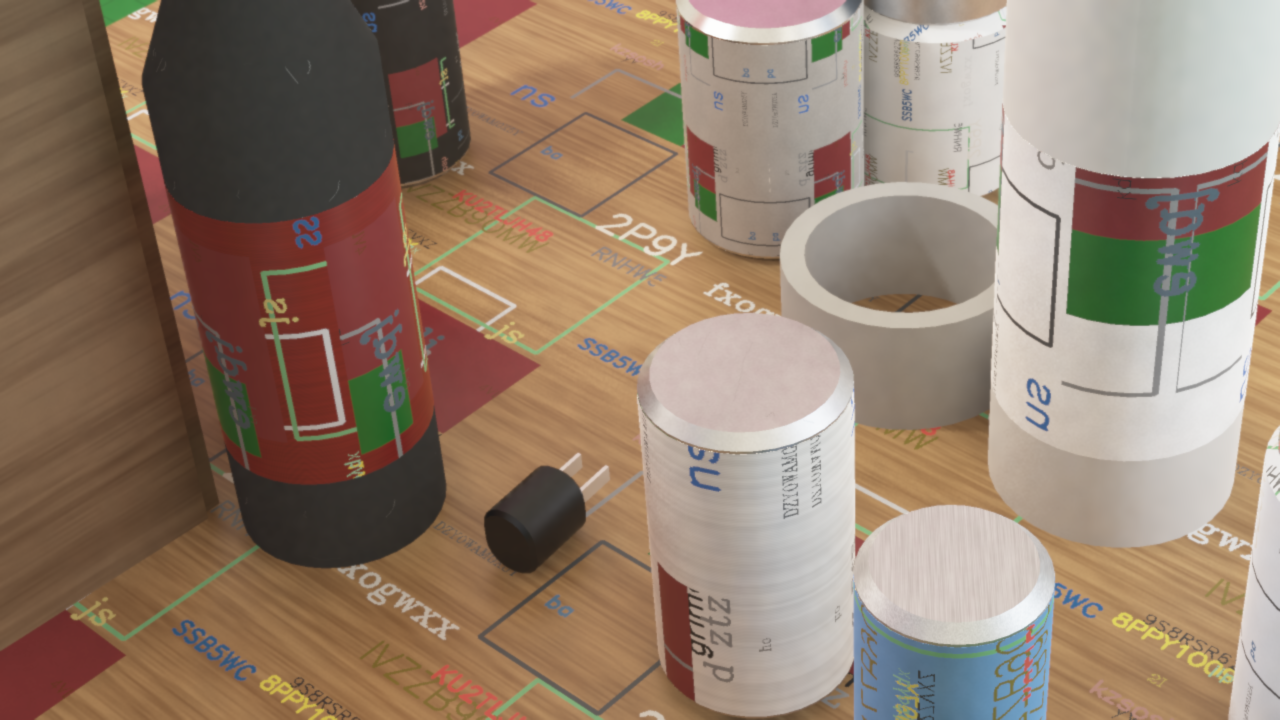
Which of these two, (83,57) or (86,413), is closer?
(83,57)

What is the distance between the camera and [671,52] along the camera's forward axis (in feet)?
3.534

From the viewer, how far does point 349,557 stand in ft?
2.652

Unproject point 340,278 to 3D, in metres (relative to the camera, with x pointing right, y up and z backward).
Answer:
(-0.097, 0.026, -0.738)

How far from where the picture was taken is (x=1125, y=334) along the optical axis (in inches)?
28.98

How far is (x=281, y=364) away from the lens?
753mm

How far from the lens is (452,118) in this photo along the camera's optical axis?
992 mm

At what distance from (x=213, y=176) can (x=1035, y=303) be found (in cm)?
26.9

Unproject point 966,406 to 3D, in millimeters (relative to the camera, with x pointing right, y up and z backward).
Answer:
(122, -17, -849)

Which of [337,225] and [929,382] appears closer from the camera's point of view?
[337,225]

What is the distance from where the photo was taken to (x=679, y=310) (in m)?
0.918

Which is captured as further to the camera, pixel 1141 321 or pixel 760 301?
pixel 760 301

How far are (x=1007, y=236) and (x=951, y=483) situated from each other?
0.373 feet

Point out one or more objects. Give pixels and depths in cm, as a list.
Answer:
- can (750, 512): 68.1 cm

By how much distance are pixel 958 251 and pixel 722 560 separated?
0.807 feet

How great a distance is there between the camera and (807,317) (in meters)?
0.843

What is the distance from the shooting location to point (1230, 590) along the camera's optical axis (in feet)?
2.539

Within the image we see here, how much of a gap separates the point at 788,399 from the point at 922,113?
0.285 meters
